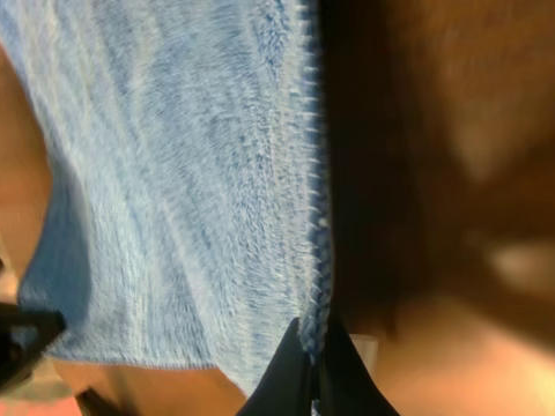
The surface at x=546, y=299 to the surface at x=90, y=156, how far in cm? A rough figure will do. Roughly 24 cm
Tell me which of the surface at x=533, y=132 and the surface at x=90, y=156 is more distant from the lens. The surface at x=90, y=156
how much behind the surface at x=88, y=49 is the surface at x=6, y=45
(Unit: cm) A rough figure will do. Roughly 10 cm
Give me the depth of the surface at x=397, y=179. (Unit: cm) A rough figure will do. Roughly 9 cm
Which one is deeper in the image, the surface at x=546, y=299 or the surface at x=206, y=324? The surface at x=206, y=324
